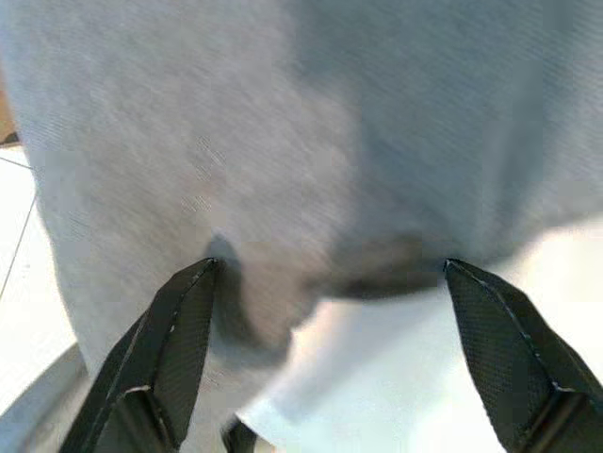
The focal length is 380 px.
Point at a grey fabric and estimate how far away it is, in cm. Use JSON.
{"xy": [340, 145], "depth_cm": 9.1}
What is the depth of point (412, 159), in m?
0.091
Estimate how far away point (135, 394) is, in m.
0.066
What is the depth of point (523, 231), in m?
0.103
